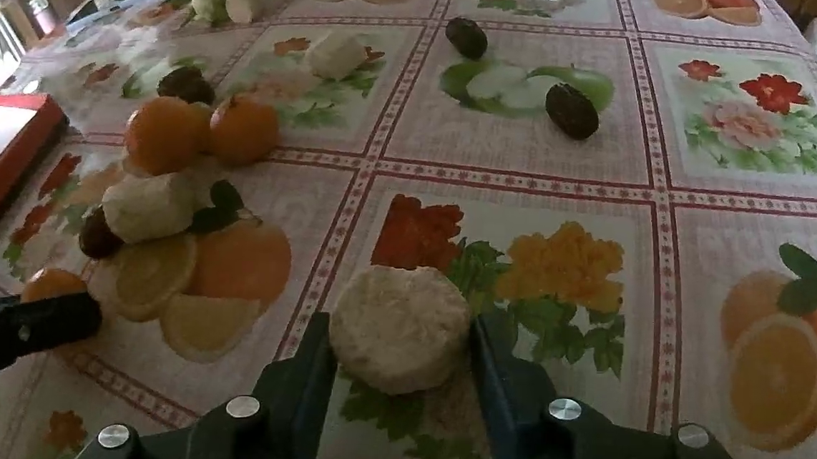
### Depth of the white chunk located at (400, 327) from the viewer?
107 millimetres

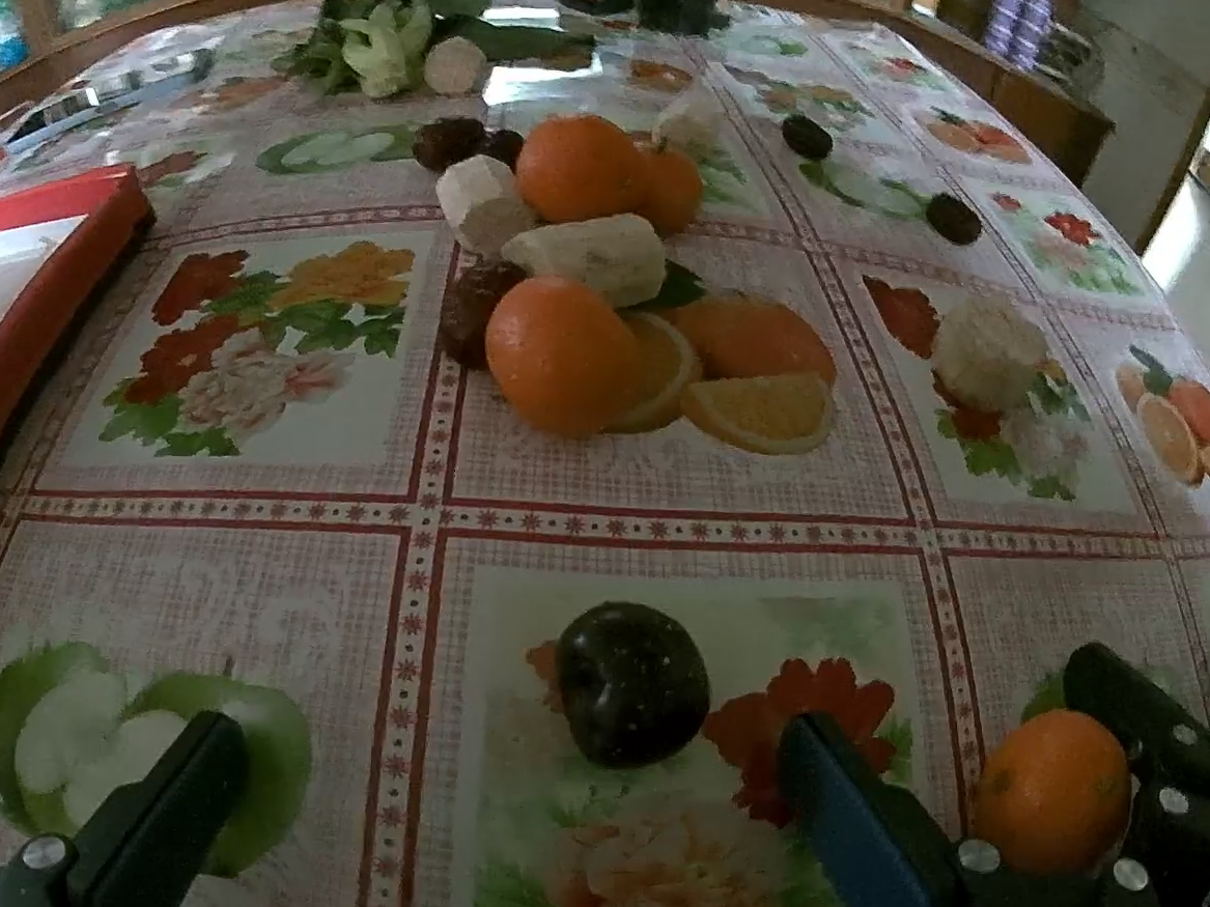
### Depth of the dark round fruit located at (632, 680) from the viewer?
97 millimetres

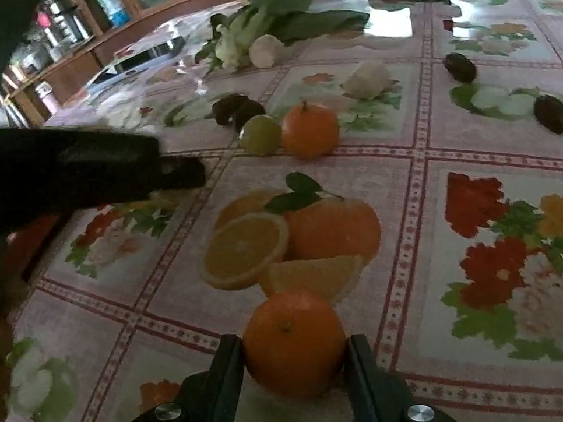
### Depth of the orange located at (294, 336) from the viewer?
104 millimetres

